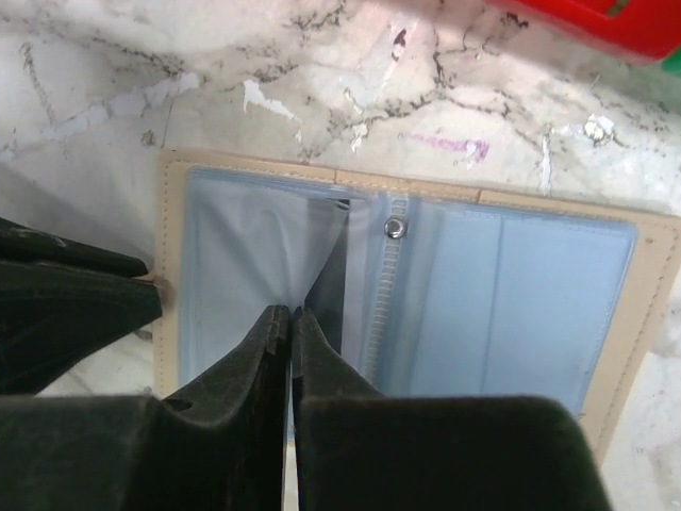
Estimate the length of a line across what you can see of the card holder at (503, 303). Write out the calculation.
Actual size ≈ 16.5 cm
Edge pixels: (155, 268), (650, 339)
Size in pixels = √((650 - 155)² + (339 - 268)²) = 500 px
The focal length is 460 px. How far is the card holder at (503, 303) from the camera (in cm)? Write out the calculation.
Depth = focal length · actual size / size in pixels = 460 · 16.5 / 500 = 15.2 cm
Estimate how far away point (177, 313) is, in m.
0.169
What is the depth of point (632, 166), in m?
0.131
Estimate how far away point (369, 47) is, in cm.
13.3
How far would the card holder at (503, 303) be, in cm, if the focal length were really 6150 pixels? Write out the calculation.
Depth = focal length · actual size / size in pixels = 6150 · 16.5 / 500 = 202.9 cm
